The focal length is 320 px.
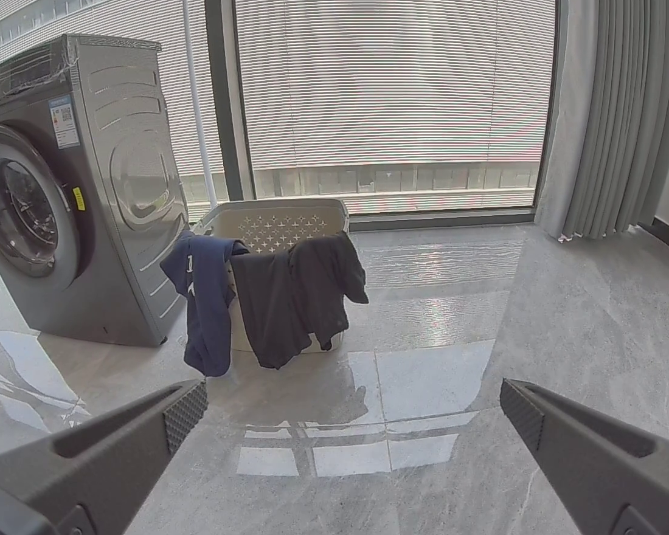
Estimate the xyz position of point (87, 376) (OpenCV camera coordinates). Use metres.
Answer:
(-0.707, 0.335, 0.768)

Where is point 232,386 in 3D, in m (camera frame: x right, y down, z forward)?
(-0.256, 0.304, 0.767)

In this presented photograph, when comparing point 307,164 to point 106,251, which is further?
point 307,164

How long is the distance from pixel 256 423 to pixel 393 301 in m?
0.557

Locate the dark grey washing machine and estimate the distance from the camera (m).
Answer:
(65, 184), 0.578 m

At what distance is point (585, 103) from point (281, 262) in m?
1.274

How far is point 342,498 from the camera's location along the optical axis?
538 mm

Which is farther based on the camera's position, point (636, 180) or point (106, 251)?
point (636, 180)

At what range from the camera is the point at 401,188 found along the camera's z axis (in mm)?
1437

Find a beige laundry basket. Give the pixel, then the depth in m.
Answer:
(277, 219), 0.895 m

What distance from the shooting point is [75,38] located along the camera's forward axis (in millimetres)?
435

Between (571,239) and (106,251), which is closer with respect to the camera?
(106,251)

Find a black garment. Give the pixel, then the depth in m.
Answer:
(291,293), 0.677 m

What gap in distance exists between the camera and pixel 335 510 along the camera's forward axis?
0.518 m

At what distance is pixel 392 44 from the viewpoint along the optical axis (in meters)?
1.083

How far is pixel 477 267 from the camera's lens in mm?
1149

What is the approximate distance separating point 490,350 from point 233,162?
1119mm

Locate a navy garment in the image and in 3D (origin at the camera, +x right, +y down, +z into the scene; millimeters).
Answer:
(205, 299), at (-280, 74, 671)

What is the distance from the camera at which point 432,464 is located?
57.9 centimetres

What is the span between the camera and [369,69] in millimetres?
1140

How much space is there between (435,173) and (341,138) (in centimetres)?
47.2
